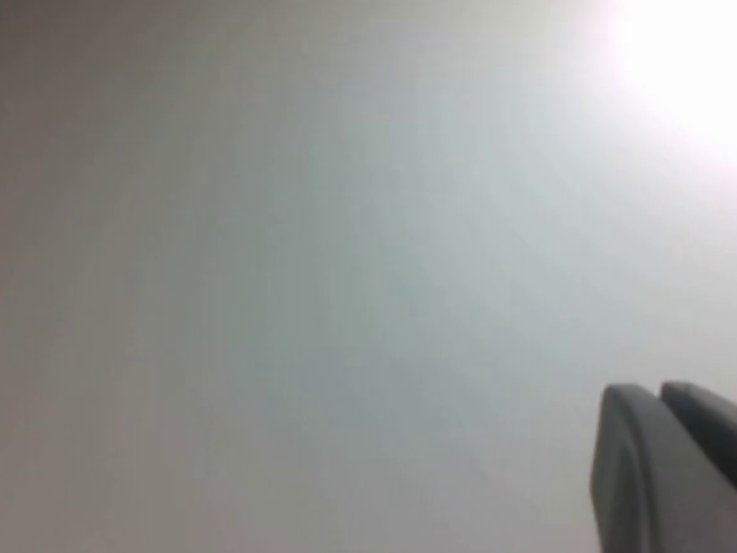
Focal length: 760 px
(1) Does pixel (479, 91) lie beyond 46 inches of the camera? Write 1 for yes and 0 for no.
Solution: 0
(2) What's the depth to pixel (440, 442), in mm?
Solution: Approx. 454 millimetres.
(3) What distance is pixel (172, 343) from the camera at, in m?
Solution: Approx. 0.464 metres.
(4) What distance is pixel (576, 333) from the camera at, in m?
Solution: Approx. 0.482 metres.
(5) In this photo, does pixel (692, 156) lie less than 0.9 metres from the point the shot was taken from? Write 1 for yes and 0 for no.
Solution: 1
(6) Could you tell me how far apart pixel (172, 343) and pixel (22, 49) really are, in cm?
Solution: Approx. 24.0 centimetres.
